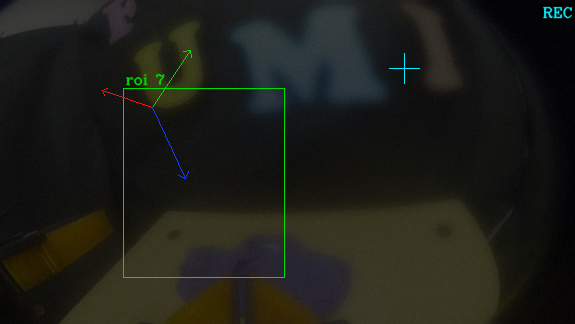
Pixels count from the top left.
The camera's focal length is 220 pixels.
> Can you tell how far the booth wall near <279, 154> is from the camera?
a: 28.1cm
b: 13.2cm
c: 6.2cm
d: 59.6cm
d
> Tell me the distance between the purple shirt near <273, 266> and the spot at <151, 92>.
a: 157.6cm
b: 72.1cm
b
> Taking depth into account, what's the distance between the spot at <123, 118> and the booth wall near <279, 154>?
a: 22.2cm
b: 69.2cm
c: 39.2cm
b
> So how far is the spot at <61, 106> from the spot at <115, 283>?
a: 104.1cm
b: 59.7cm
a
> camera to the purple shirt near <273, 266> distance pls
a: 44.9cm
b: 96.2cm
a
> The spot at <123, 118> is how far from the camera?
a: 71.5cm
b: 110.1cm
a
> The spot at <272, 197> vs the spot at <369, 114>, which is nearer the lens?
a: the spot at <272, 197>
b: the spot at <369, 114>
b
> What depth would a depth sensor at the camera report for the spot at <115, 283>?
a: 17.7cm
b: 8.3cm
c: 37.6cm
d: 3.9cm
c
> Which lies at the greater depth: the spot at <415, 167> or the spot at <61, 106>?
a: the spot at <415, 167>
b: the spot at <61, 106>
b
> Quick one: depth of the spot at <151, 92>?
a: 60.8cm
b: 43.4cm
a
